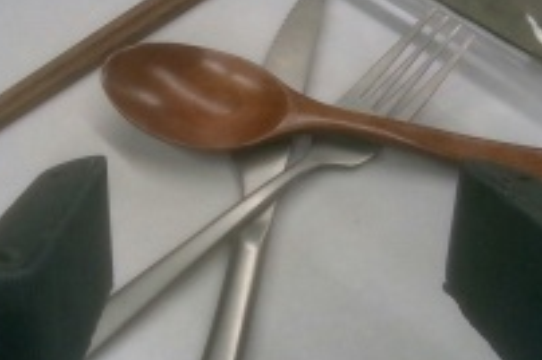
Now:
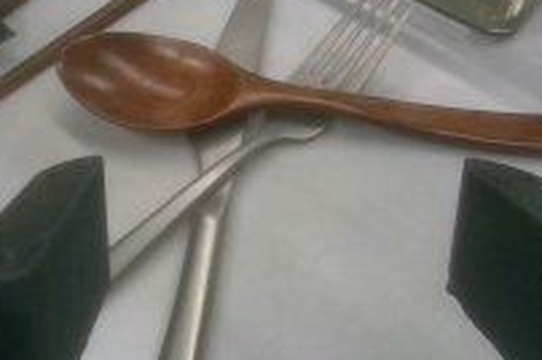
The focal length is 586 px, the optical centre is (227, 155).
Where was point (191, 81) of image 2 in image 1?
[238, 99]
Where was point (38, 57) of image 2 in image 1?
[80, 62]
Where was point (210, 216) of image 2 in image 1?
[251, 242]
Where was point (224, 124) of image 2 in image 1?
[269, 147]
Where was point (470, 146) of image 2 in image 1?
hidden
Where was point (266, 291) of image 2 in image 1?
[305, 325]
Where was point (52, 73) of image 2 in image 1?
[94, 81]
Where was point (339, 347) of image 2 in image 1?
out of view
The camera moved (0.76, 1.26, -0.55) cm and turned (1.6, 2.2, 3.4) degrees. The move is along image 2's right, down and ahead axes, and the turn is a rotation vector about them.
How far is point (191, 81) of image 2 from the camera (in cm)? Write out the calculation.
Same point in image 1: (238, 99)
Lens distortion: small
Without the rotation = (238, 99) rotated by (-1.6, -2.2, -3.4) degrees = (213, 116)
Parallax in y = 116 − 81 = 35 px
Pixels from centre = 116 − 155 = -39 px
Depth = (focal length × move down − pixels from centre × move ahead) ÷ parallax = (586 × 1.26 − (-39) × (-0.55)) ÷ 35 = (738.36 − 21.45) ÷ 35 = 716.91 ÷ 35 = 20.5 cm
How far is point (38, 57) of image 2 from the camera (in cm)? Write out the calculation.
Same point in image 1: (80, 62)
Lens distortion: small
Without the rotation = (80, 62) rotated by (-1.6, -2.2, -3.4) degrees = (52, 87)
Parallax in y = 87 − 57 = 30 px
Pixels from centre = 87 − 155 = -68 px
Depth = (focal length × move down − pixels from centre × move ahead) ÷ parallax = (586 × 1.26 − (-68) × (-0.55)) ÷ 30 = (738.36 − 37.4) ÷ 30 = 700.96 ÷ 30 = 23.4 cm
